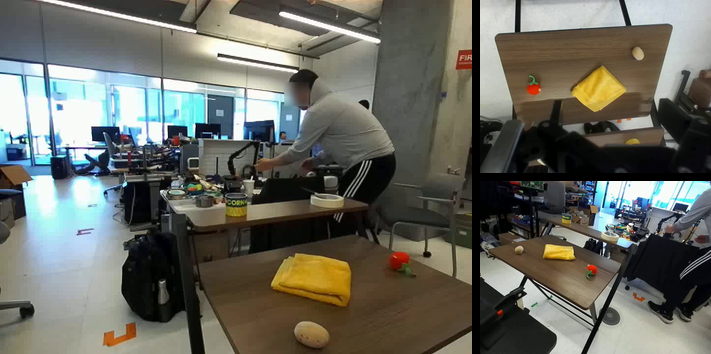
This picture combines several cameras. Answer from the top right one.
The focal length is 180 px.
(1) Seen from the camera, which is farther off, the point at (706, 128) or the red toy tomato at (533, 89)?
Solution: The red toy tomato at (533, 89)
(2) distance from camera to the point at (519, 81) (metres)?
Solution: Around 0.663 metres
(3) I wonder if the point at (606, 159) is further away from the camera than the point at (603, 56).
Solution: Nope
(4) Find the difference in distance from the camera, the point at (703, 28) versus the point at (617, 36). I need it in metres.
Solution: Around 0.809 metres
(5) Distance, the red toy tomato at (533, 89) to the point at (603, 56) (metres)?
Solution: Around 0.290 metres
(6) Estimate depth: the point at (675, 39). I need it in metres.
Solution: Around 1.459 metres
